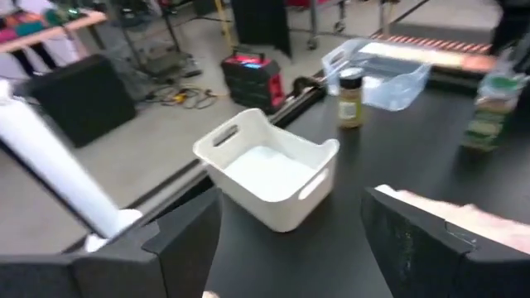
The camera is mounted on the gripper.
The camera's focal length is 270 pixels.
### Operator check: the yellow-labelled jar at column 349, row 98 left or right of TCP?
right

### how far ahead of the gripper tips is the yellow-labelled jar at column 349, row 98 along its axis
38.6 cm

